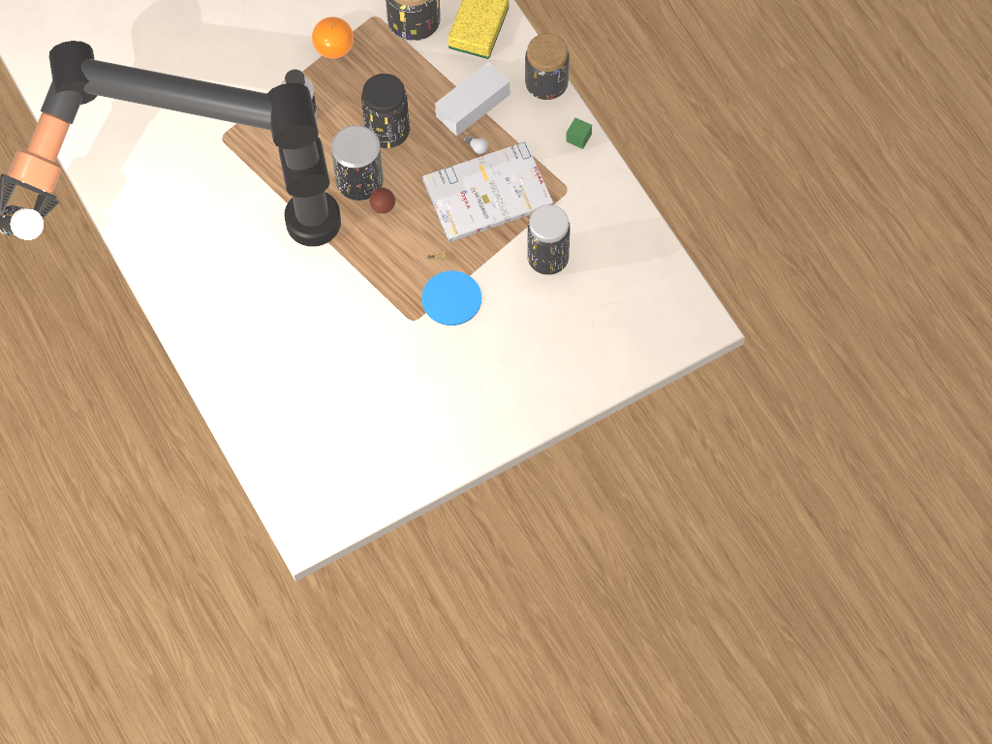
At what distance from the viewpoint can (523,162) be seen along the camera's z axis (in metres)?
3.626

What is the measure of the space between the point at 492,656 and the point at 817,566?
24.39 inches

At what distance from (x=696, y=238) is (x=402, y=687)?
3.503 ft

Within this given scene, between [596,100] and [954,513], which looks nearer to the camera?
[954,513]

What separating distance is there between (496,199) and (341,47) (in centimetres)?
35.4

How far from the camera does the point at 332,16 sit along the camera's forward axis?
3695 mm

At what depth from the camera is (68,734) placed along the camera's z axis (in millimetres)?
4170

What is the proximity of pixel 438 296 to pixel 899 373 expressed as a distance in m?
1.258

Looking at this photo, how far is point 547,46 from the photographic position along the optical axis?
3.614m

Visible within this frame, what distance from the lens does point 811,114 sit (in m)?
4.694

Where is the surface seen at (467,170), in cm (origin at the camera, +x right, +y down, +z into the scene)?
(-4.4, -31.3, 362.1)

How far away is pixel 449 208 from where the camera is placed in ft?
11.787

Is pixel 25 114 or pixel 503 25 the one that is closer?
pixel 503 25

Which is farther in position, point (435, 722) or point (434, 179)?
point (435, 722)

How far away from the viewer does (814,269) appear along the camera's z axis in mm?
4547

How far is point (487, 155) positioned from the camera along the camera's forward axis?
3632 millimetres

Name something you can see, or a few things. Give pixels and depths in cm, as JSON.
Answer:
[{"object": "jar", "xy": [548, 239], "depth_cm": 345.2}, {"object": "block", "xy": [472, 99], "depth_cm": 364.2}]

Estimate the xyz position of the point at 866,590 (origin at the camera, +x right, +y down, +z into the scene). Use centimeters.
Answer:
(67.7, 39.9, 427.0)
